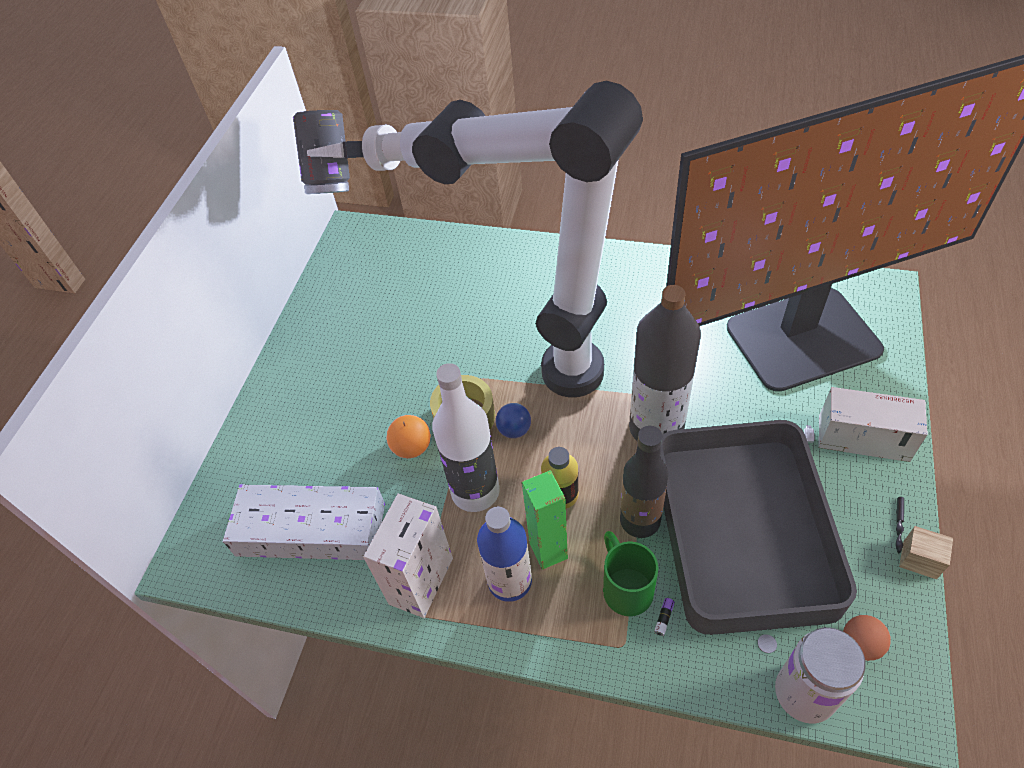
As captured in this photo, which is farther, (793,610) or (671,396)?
(671,396)

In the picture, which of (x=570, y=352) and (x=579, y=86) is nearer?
(x=570, y=352)

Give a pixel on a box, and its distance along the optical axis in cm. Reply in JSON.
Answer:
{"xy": [872, 424], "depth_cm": 116.6}

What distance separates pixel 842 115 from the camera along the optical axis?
98.3 cm

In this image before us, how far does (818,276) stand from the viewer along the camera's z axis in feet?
4.037

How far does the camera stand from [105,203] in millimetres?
2809

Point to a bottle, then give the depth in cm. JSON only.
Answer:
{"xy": [664, 364], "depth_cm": 108.3}

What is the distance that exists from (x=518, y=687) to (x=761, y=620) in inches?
32.34

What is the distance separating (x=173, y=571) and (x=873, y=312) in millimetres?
1220

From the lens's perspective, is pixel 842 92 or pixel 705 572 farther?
pixel 842 92

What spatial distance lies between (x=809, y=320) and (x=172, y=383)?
3.356ft

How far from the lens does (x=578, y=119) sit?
89.6 cm

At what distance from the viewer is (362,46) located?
10.788 feet

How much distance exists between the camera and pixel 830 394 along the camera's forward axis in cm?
120.7

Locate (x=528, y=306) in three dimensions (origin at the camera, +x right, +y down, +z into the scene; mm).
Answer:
(30, -141, 1457)

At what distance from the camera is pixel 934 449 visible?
199.0 cm

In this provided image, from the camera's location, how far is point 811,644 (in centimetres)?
92.2

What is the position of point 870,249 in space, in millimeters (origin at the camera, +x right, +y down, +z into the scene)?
(548, -205, 1221)

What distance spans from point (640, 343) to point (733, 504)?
29.9 centimetres
